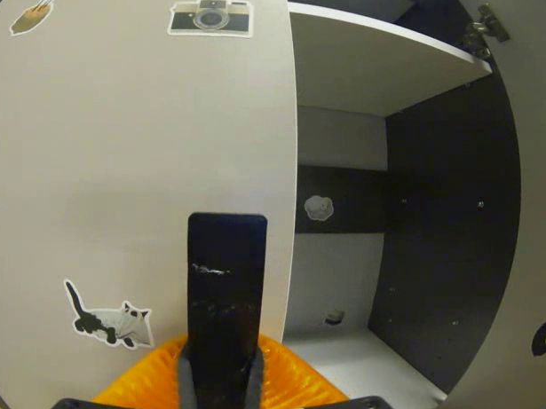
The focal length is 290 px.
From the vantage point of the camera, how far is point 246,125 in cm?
13.7

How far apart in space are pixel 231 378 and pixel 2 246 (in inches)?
6.12

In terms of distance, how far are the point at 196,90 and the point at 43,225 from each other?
0.118 m

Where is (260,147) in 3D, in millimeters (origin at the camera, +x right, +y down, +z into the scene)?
(-6, -32, 138)

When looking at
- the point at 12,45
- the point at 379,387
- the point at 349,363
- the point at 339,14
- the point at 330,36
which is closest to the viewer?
the point at 12,45

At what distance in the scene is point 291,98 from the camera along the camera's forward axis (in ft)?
0.463

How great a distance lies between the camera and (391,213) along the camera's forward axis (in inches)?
18.48

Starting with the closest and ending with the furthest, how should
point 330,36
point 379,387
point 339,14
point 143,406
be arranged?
point 143,406 < point 339,14 < point 330,36 < point 379,387

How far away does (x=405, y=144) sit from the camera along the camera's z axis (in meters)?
0.420

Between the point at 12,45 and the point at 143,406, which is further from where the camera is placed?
the point at 12,45

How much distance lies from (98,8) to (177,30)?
0.067 m

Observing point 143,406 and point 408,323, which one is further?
point 408,323

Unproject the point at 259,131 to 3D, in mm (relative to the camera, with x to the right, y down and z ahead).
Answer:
(-6, -41, 138)

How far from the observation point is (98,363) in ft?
0.409

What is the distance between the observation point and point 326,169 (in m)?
0.466

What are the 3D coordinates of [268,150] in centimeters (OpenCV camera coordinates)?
(-0.2, -3.0, 13.9)

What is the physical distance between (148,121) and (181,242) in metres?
0.071

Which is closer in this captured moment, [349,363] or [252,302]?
[252,302]

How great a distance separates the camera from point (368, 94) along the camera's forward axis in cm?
36.6

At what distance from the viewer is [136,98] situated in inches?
4.93

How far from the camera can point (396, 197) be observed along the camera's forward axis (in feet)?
1.484

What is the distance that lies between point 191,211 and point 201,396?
102mm
